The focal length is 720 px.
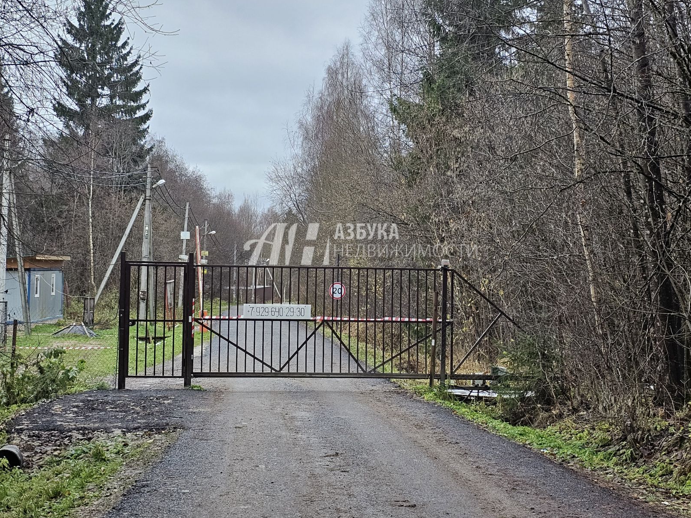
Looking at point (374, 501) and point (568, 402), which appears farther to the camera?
point (568, 402)

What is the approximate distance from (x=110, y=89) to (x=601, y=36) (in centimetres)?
553

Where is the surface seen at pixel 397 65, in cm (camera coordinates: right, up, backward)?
(172, 634, -2344)

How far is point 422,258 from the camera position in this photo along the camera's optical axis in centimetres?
1834

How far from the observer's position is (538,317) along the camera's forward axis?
1051 centimetres

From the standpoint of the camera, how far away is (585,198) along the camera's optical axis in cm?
854

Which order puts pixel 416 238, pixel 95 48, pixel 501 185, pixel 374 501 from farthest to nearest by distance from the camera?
pixel 416 238
pixel 501 185
pixel 95 48
pixel 374 501

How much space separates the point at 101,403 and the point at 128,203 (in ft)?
110

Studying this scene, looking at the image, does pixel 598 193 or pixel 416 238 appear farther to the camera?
pixel 416 238

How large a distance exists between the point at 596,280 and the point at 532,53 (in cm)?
337

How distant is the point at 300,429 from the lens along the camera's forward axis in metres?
9.10

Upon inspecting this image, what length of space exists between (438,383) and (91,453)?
7150 millimetres

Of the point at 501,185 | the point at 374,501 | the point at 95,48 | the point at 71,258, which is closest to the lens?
the point at 374,501

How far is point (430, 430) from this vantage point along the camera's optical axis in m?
9.15

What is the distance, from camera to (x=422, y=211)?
1787cm

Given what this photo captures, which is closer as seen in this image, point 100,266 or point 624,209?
point 624,209

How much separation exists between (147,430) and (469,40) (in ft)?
19.6

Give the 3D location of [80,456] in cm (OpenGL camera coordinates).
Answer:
(-280, -209, -773)

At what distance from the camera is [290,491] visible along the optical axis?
6212 millimetres

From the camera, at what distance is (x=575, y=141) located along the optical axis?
9201mm

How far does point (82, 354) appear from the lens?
816 inches

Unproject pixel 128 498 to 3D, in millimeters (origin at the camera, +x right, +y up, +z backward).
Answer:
(-1781, -1967, -5981)

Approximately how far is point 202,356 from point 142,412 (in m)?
4.05
